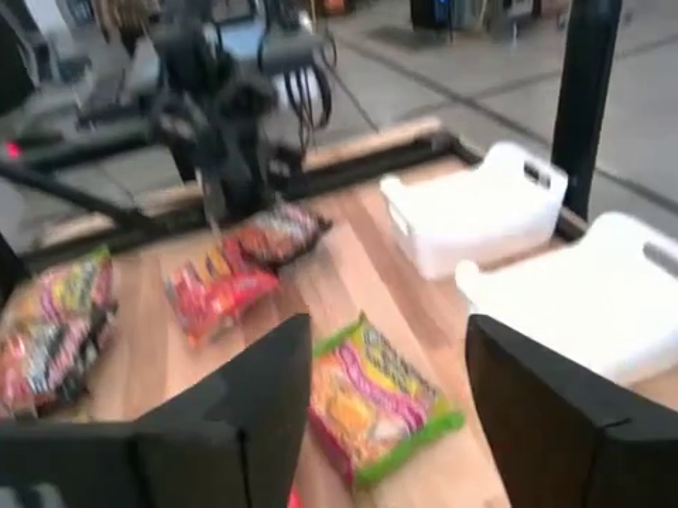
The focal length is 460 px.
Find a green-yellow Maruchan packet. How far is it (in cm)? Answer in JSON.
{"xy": [379, 411], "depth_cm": 37.2}
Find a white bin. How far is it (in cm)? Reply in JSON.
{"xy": [617, 298], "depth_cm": 46.8}
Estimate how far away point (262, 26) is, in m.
1.417
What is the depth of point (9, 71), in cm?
280.4
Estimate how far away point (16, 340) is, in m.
0.506
